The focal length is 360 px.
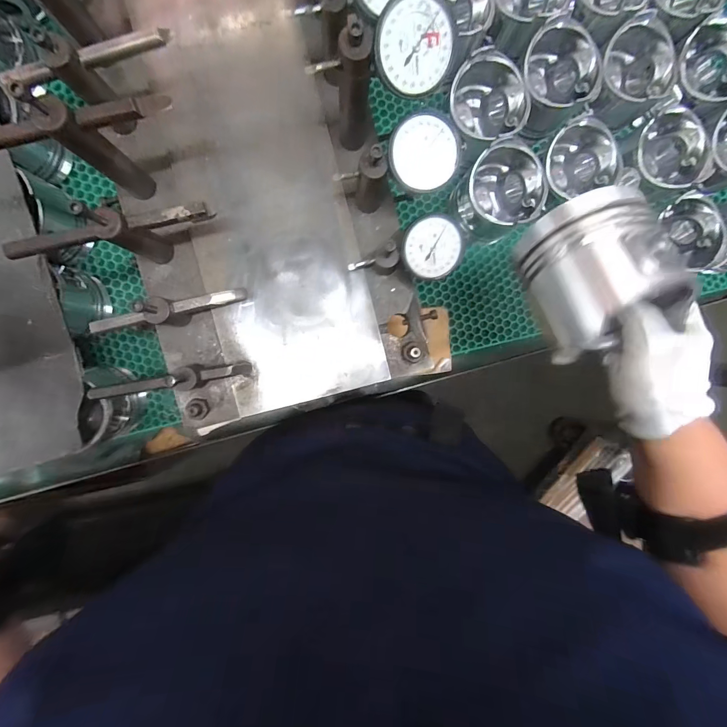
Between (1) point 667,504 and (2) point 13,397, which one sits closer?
(1) point 667,504

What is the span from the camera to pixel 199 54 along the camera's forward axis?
1.088 feet

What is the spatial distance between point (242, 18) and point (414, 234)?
261mm

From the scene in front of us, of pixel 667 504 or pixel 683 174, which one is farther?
pixel 683 174

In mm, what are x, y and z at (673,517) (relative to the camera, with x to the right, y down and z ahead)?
(233, 116, 270)

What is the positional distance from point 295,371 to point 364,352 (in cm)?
7.0

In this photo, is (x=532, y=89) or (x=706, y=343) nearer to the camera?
(x=706, y=343)

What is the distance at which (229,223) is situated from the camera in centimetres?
33.8

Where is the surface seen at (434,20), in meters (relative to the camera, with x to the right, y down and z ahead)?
(0.046, -0.223, 0.232)

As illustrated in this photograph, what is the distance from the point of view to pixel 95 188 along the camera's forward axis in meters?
0.45

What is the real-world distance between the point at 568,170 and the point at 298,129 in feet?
1.14

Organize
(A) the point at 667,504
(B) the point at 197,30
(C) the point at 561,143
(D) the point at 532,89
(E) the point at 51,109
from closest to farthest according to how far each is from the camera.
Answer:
(E) the point at 51,109 < (A) the point at 667,504 < (B) the point at 197,30 < (D) the point at 532,89 < (C) the point at 561,143

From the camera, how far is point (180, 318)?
1.114ft

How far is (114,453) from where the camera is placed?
44.4 cm

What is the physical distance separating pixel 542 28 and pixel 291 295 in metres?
0.40

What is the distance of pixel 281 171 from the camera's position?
0.34 metres

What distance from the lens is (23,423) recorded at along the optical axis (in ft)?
1.22

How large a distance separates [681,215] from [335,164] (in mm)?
446

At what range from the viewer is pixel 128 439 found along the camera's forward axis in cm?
44.9

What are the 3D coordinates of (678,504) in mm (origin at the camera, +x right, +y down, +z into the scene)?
(233, 104, 265)

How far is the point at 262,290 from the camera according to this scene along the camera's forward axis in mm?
341

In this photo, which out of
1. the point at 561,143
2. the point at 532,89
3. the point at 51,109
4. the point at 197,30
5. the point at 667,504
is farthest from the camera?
the point at 561,143

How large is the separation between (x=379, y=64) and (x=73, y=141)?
0.715 feet
